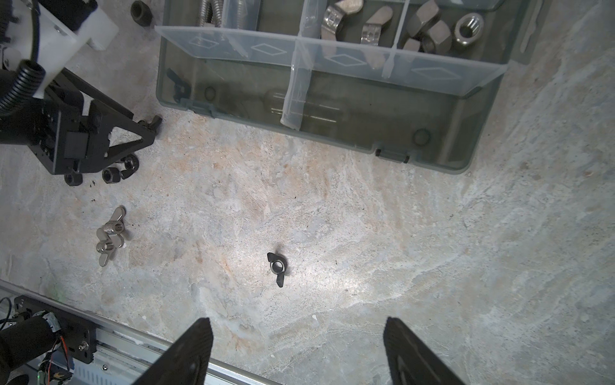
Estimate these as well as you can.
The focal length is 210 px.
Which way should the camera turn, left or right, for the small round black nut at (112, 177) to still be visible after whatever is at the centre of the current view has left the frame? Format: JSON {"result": "left"}
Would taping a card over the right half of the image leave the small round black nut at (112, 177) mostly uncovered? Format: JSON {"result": "yes"}
